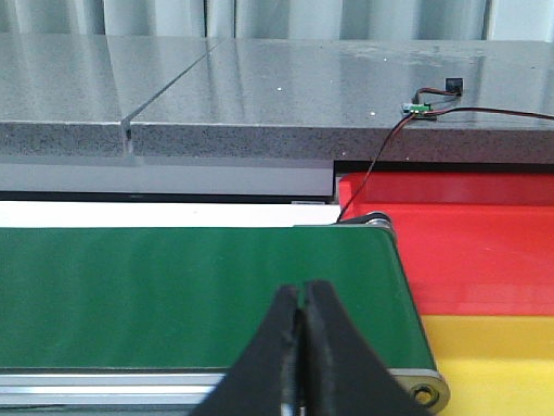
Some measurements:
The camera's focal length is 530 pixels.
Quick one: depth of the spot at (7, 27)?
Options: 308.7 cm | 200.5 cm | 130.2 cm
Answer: 130.2 cm
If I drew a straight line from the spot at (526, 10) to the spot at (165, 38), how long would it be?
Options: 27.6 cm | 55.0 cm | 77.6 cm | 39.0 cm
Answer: 77.6 cm
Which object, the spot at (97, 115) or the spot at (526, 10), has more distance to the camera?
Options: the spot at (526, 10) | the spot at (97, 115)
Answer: the spot at (526, 10)
